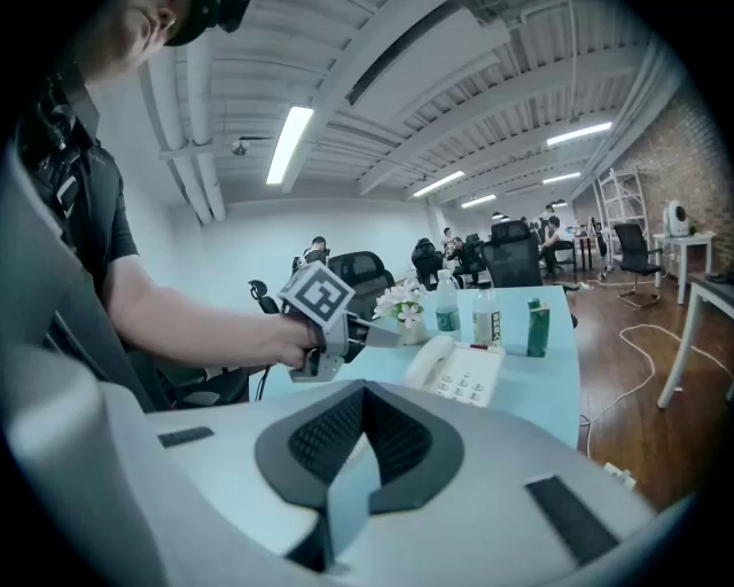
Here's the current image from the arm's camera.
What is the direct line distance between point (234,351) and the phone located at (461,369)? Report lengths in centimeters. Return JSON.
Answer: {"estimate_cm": 36.5}
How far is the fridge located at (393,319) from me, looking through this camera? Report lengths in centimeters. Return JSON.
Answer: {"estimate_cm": null}
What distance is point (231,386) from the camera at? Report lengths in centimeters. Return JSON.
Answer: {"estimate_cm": 102.9}
